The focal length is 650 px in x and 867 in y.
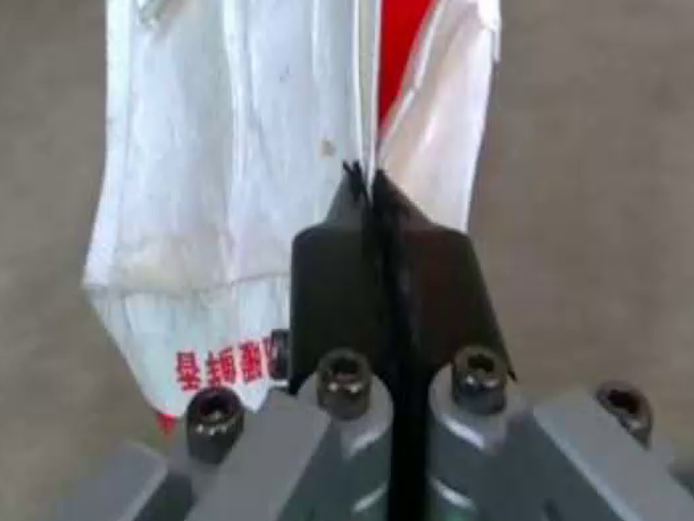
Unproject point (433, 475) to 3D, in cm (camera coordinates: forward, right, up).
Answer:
(9.7, 1.3, -2.3)

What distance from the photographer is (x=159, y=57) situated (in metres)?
0.167

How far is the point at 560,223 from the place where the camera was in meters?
0.261

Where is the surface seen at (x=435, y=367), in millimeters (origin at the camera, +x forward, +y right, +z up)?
(101, 13, -12)

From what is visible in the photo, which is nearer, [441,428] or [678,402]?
[441,428]

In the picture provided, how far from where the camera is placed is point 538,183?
0.868 feet

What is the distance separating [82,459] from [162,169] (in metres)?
0.116

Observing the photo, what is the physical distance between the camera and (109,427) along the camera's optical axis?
24.3cm

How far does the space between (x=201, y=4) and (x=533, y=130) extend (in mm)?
156

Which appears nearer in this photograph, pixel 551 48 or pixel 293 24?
pixel 293 24

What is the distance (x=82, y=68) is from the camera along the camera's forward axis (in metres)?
0.271

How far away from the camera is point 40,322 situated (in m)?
0.250

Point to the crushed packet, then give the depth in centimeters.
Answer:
(285, 66), 15.9 centimeters

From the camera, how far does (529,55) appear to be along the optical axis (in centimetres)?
27.6

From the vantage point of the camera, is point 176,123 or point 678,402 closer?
point 176,123

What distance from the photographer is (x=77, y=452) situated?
0.241 meters

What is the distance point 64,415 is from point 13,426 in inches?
0.77

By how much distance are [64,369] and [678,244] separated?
24.3cm
